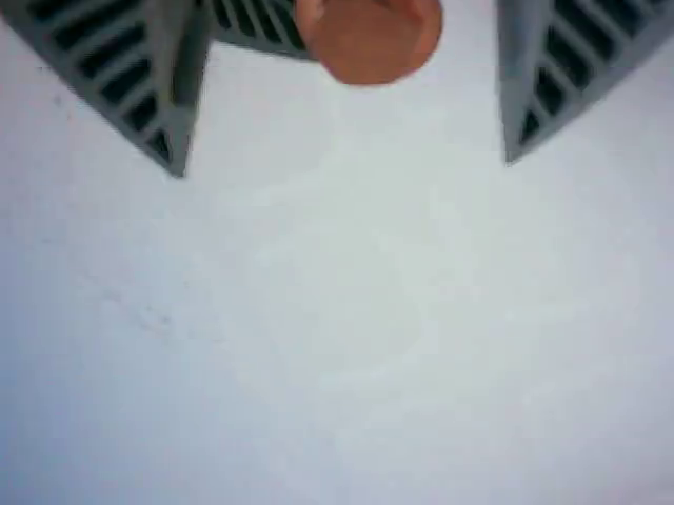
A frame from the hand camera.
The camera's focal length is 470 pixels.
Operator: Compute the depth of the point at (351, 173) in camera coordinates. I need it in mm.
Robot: Approx. 324 mm.
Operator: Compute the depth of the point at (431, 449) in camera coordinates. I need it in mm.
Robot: Approx. 273 mm.
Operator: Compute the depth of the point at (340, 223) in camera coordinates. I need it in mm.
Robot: Approx. 320 mm.
